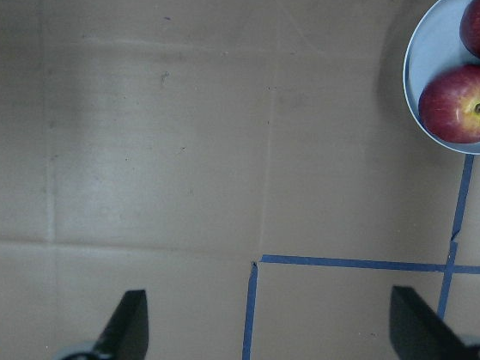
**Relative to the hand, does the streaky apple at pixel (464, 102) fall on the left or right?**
Right

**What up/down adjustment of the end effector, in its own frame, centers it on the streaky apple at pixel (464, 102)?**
8.4 centimeters up

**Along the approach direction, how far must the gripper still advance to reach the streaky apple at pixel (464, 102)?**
Approx. 22.9 centimeters

